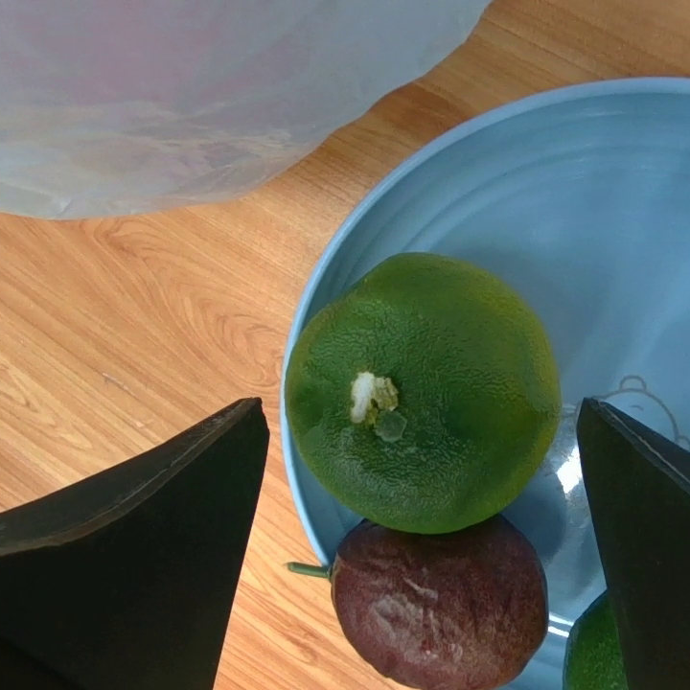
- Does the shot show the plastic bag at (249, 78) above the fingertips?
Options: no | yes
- yes
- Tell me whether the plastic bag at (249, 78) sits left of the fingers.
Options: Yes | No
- Yes
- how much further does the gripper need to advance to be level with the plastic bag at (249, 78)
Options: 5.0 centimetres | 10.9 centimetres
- 10.9 centimetres
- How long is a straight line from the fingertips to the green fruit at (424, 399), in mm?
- 9 millimetres
